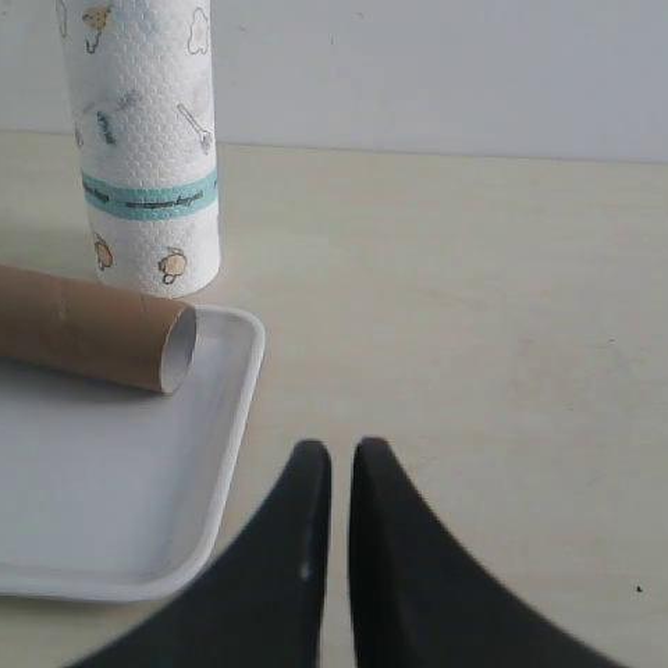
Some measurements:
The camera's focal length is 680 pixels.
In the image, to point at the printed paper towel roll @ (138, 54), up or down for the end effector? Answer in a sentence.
Shift up, then it points at the printed paper towel roll @ (138, 54).
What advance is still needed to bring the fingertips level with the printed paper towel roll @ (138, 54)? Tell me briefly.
Estimated 28.6 cm.
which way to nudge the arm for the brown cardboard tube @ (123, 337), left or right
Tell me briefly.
Hmm, left.
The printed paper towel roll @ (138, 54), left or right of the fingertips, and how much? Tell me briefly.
Best guess: 10.7 cm left.
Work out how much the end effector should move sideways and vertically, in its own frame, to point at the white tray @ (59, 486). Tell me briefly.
The gripper should go 13.3 cm left and 12.0 cm down.
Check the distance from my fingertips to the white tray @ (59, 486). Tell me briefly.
Looks like 24.9 cm.
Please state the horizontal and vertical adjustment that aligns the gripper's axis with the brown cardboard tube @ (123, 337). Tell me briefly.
It's 11.2 cm left and 6.6 cm down.
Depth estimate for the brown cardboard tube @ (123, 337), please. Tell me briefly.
Around 35.2 cm.
